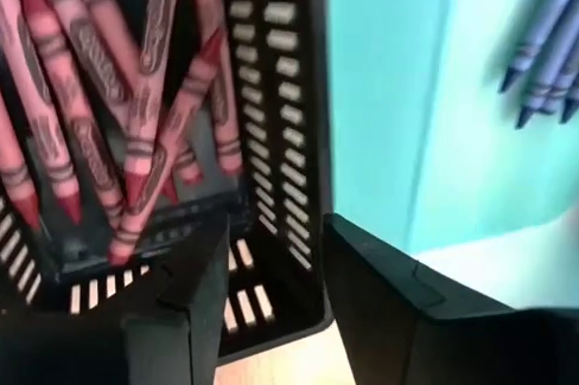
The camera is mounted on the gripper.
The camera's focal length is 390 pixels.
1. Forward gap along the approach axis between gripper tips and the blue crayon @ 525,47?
78 mm
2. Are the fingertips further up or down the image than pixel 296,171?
down
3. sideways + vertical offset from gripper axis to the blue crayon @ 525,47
110 mm right; 47 mm up
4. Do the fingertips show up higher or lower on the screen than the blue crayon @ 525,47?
lower
